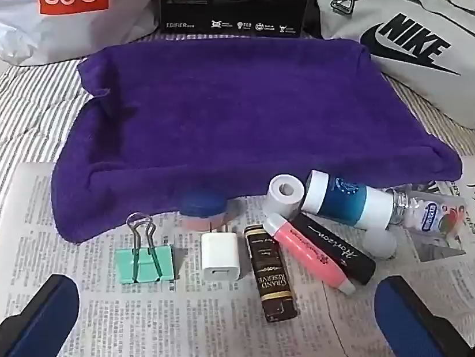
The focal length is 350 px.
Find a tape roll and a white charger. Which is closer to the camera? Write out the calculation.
Tape roll: pixel (285, 191), depth ≈ 28.8 cm
White charger: pixel (218, 246), depth ≈ 25.0 cm
Comparison: 25.0 < 28.8
Closer to the camera: white charger
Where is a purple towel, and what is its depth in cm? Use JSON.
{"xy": [176, 116], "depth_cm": 36.3}
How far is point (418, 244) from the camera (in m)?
0.286
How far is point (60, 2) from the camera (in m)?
0.345
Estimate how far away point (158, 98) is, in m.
0.380
